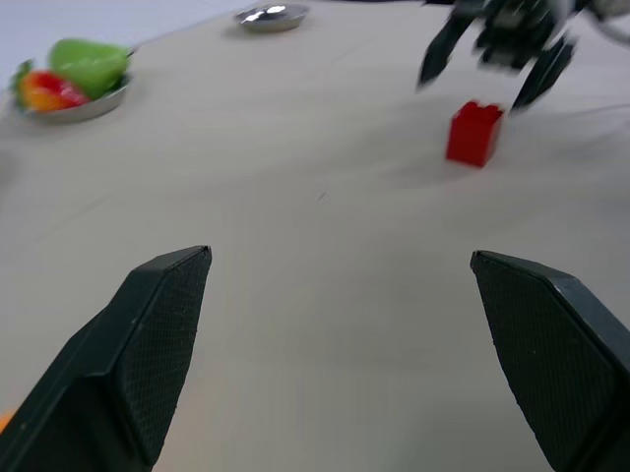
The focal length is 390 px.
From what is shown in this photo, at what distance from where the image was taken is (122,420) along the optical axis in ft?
0.196

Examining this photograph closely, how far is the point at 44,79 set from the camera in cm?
45.4

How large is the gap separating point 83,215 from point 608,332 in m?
0.353

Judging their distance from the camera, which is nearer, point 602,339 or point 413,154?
point 602,339

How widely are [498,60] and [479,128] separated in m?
0.075

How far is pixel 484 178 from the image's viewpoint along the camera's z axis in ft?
0.983

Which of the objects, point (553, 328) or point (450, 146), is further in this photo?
point (450, 146)

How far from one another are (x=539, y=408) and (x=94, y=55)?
0.558m

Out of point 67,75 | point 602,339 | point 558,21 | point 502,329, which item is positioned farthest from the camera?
point 67,75

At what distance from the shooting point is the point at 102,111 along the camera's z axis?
1.544 ft

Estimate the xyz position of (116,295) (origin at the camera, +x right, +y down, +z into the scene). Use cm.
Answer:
(-3.5, 1.0, 6.8)

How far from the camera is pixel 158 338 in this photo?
0.223ft

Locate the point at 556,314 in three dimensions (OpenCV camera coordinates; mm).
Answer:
(42, 14, 68)

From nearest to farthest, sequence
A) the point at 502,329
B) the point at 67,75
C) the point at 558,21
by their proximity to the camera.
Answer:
the point at 502,329, the point at 558,21, the point at 67,75

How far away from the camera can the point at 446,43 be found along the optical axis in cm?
33.3

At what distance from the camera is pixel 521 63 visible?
1.041ft

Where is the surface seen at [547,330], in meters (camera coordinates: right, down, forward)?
(0.042, 0.017, 0.070)

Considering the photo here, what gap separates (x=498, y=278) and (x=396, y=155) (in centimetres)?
26.2

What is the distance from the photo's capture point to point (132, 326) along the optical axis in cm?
6.2

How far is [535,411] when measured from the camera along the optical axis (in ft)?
0.241

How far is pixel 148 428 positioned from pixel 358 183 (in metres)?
0.266

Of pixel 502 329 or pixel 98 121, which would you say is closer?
pixel 502 329
